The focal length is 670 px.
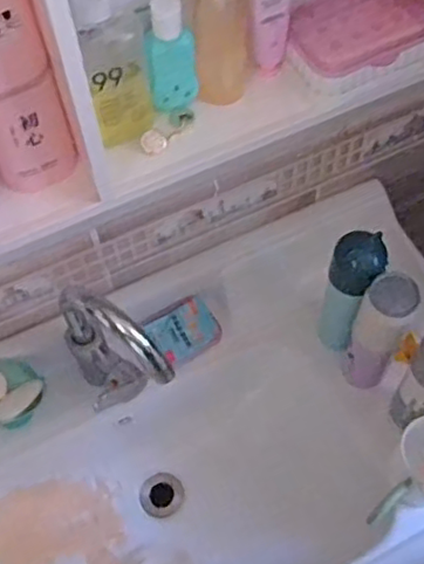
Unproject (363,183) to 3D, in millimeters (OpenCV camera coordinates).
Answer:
(207, -134, 933)

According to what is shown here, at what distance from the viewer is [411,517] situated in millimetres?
777

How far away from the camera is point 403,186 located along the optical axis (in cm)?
121.0

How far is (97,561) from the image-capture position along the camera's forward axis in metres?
0.87

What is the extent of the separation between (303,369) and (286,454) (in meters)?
0.11

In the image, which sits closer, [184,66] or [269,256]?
[184,66]

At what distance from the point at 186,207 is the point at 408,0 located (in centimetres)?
32.3

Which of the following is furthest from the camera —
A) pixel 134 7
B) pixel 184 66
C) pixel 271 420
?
pixel 271 420

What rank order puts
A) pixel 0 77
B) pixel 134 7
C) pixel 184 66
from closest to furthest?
pixel 0 77 → pixel 134 7 → pixel 184 66

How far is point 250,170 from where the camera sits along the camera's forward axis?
800 mm

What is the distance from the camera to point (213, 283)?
0.89 metres

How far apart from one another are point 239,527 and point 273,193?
42.3 centimetres

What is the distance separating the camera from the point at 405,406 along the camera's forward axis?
0.76 meters

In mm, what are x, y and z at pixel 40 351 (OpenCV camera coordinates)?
(-233, 95, 912)

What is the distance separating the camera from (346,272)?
740 mm

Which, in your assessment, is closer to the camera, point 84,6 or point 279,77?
point 84,6

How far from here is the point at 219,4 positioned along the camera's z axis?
547 mm

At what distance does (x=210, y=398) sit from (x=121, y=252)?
22.0 centimetres

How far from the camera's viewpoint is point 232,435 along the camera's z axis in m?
0.86

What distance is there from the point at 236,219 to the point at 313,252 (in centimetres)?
13.4

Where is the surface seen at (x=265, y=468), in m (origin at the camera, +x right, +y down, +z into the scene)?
(0.068, 0.238, 0.841)

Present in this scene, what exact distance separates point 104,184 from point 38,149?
0.06m

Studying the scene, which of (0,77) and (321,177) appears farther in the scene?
(321,177)
